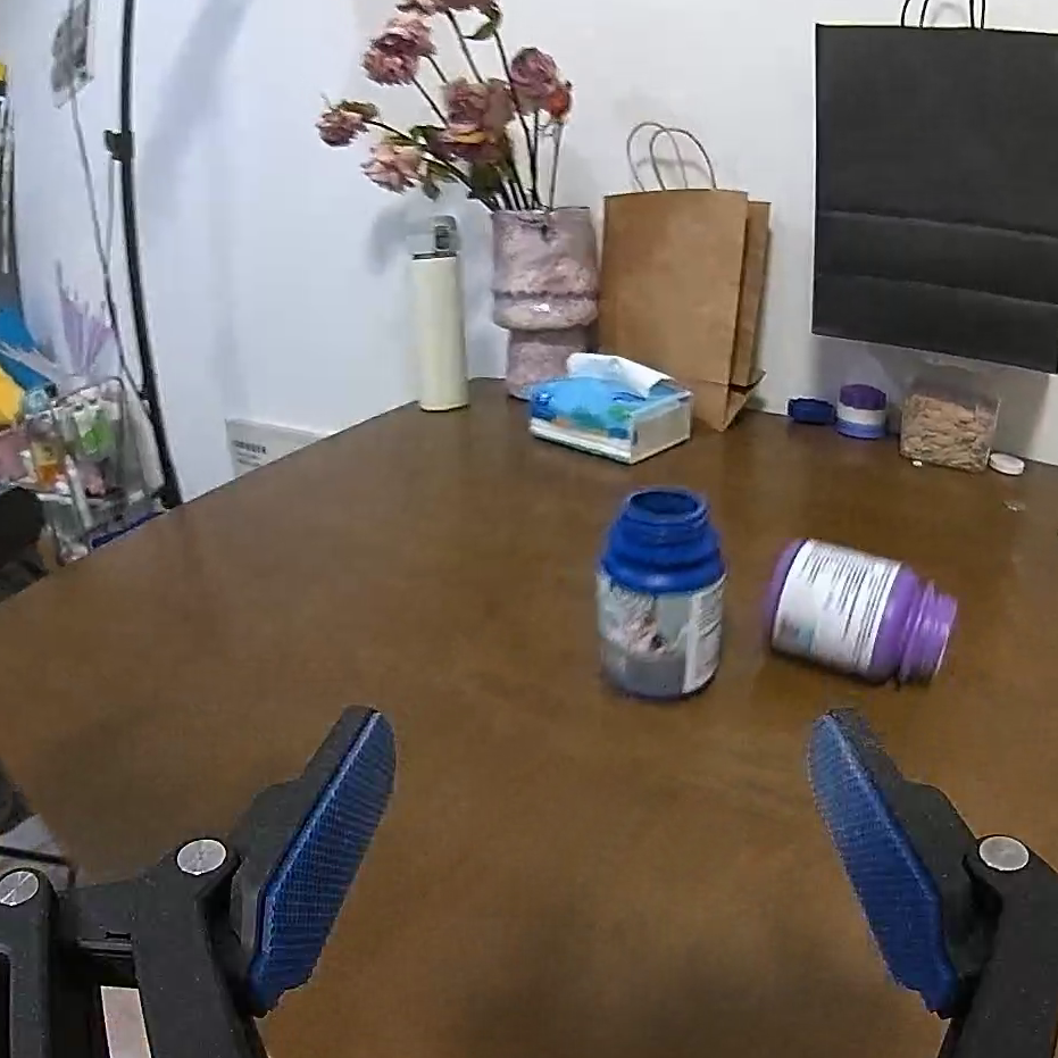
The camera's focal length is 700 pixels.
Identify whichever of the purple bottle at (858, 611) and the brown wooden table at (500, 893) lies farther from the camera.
The purple bottle
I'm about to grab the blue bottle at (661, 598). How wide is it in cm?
6.2 cm
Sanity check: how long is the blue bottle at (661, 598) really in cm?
10.9 cm
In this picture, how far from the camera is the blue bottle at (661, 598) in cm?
32.9 cm
